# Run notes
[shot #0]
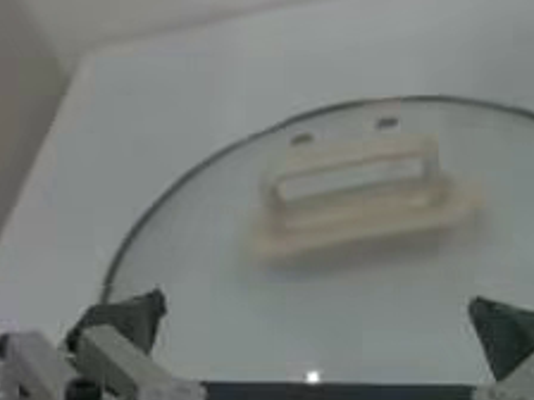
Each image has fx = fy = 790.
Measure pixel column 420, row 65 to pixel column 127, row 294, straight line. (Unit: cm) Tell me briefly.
approx 25.5 cm
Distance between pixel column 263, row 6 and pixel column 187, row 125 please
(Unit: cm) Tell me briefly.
17.8 cm or so.
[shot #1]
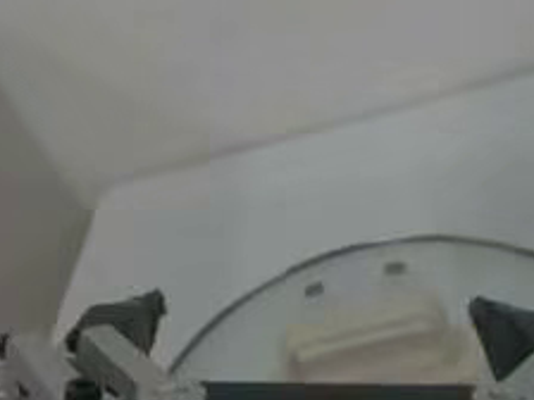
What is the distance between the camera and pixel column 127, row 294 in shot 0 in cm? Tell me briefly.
I'd estimate 42.3 cm.
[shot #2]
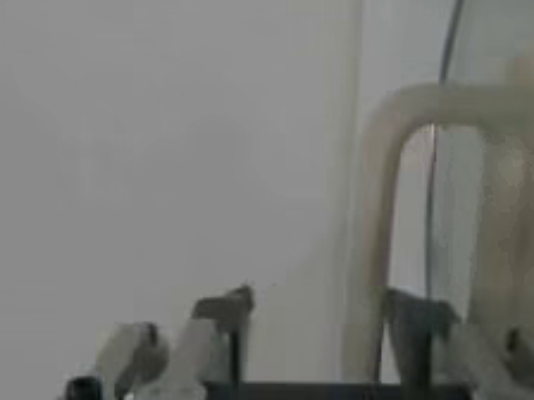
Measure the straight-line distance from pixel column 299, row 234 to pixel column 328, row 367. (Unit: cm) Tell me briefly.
Somewhere around 9.8 cm.
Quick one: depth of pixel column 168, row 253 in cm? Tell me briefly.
I'd estimate 52.3 cm.
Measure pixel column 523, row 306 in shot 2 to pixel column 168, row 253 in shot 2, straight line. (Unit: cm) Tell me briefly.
Best guess: 33.9 cm.
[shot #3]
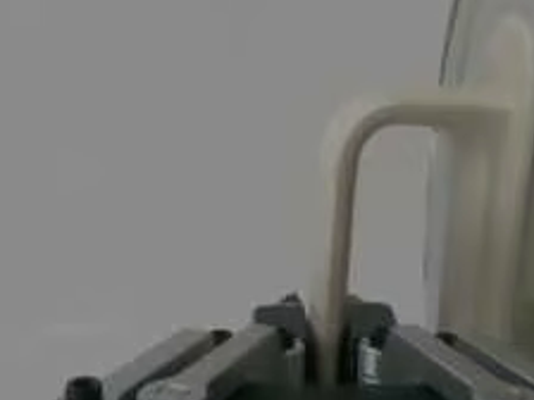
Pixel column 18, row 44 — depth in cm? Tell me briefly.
The camera is 48.0 cm from pixel column 18, row 44.
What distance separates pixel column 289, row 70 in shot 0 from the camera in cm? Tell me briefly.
Roughly 57.4 cm from the viewpoint.
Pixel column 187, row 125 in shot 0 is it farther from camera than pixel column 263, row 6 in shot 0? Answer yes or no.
No
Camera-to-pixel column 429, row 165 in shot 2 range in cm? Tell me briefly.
Around 35.2 cm.
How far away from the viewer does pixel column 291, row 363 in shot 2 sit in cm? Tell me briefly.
Pixel column 291, row 363 in shot 2 sits about 55.2 cm away.
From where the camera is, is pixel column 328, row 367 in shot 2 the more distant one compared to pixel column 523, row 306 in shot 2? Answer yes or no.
Yes
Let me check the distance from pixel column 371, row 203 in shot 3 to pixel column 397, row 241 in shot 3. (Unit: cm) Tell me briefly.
It's about 3.0 cm.
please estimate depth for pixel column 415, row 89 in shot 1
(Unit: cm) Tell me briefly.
It's 68.7 cm away.
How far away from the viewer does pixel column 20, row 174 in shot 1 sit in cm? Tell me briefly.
73.7 cm from the camera.
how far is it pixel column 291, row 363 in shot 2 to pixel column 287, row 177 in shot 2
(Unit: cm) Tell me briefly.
approx 13.2 cm
